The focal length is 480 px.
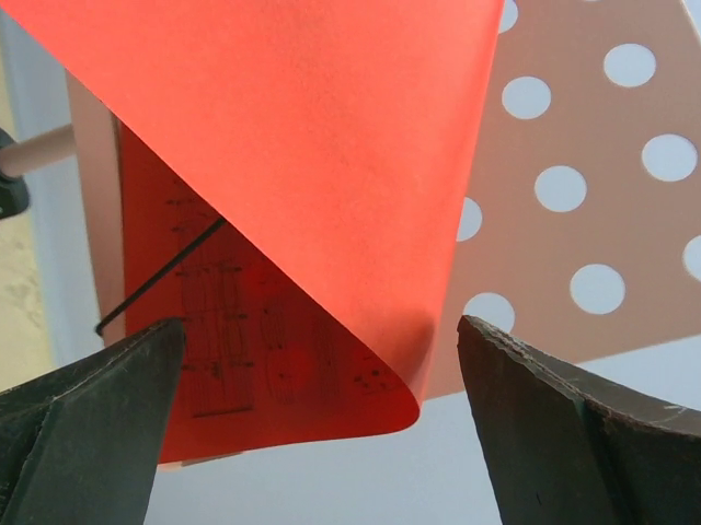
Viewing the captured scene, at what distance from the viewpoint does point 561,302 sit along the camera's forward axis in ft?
0.639

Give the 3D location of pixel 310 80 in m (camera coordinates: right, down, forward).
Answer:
(-0.011, -0.048, 0.125)

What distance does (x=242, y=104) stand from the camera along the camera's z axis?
113 millimetres

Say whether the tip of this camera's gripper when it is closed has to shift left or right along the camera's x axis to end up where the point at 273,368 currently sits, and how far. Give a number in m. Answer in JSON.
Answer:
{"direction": "left", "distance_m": 0.021}

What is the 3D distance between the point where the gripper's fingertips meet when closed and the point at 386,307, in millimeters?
26

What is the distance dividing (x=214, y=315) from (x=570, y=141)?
0.548ft

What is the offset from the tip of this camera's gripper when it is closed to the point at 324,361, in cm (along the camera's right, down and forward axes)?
(0.0, 1.1, 4.2)

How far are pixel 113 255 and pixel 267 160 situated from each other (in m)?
0.136

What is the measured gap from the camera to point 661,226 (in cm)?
19.3

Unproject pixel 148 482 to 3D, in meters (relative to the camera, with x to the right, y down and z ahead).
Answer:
(-0.050, 0.055, 0.114)

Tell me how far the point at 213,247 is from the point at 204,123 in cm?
10.9

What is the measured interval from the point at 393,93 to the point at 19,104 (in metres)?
0.843

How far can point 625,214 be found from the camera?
0.196 meters

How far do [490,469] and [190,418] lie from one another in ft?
0.395

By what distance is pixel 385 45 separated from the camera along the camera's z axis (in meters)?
0.144

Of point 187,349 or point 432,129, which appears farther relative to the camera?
point 187,349

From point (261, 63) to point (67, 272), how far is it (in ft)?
2.434

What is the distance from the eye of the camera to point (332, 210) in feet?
0.421

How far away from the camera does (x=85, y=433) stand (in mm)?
83

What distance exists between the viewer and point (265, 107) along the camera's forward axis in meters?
0.117

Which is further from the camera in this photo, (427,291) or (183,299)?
(183,299)

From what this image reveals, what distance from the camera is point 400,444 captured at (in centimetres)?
64.5

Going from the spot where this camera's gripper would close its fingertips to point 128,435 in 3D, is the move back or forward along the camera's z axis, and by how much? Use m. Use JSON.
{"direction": "back", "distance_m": 0.045}

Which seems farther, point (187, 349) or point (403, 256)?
point (187, 349)

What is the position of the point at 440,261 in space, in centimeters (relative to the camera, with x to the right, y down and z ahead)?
(3.1, 0.0, 16.6)

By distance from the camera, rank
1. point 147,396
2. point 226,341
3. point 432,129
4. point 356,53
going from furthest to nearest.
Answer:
point 226,341 > point 432,129 > point 356,53 > point 147,396

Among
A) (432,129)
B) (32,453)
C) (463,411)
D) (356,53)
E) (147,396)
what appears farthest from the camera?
(463,411)
